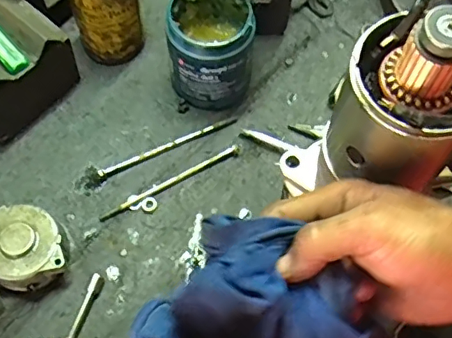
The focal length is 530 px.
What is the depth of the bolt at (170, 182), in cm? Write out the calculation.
Edge pixels: (100, 221), (238, 152)
Actual size: about 16.6 cm
Size in the image = sqrt((238 - 100)^2 + (221 - 152)^2) = 154 px
Distance = focal length * actual size / size in the image = 530 * 16.6 / 154 = 57.1 cm
